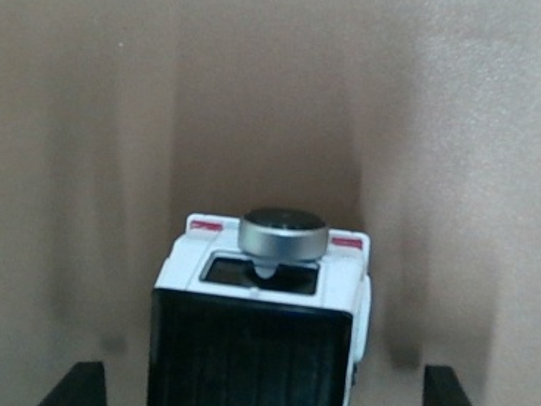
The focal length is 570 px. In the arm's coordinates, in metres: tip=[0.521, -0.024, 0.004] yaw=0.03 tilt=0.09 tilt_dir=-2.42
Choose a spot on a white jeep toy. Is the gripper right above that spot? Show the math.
White jeep toy: at (255, 374)
Where the gripper would land: (270, 383)
Error right in the image ≈ 0.003 m
Error up in the image ≈ 0.025 m
Image right, in the arm's axes = (cos(yaw), sin(yaw)) = (cos(0.03), sin(0.03)) = (1.000, 0.030)
Image up, in the arm's axes = (-sin(yaw), cos(yaw)) = (-0.030, 1.000)
Move = error right × image right + error up × image up = 0.003 × (1.000, 0.030) + 0.025 × (-0.030, 1.000) = (0.002, 0.025) m
Target = tip + move = (0.521, -0.024) + (0.002, 0.025) = (0.523, 0.001) m
Length of the move = √(0.002² + 0.025²) = 0.025 m
Lined up (within 0.02 m)? 0.025 ≥ 0.02, so no
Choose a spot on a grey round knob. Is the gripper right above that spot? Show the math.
Grey round knob: at (282, 234)
Where the gripper would land: (270, 383)
Error right in the image ≈ 0.008 m
Error up in the image ≈ 0.053 m
Image right, in the arm's axes = (cos(yaw), sin(yaw)) = (cos(0.03), sin(0.03)) = (1.000, 0.030)
Image up, in the arm's axes = (-sin(yaw), cos(yaw)) = (-0.030, 1.000)
Move = error right × image right + error up × image up = 0.008 × (1.000, 0.030) + 0.053 × (-0.030, 1.000) = (0.006, 0.053) m
Target = tip + move = (0.521, -0.024) + (0.006, 0.053) = (0.527, 0.029) m
Length of the move = √(0.006² + 0.053²) = 0.053 m
Lined up (within 0.02 m)? 0.053 ≥ 0.02, so no
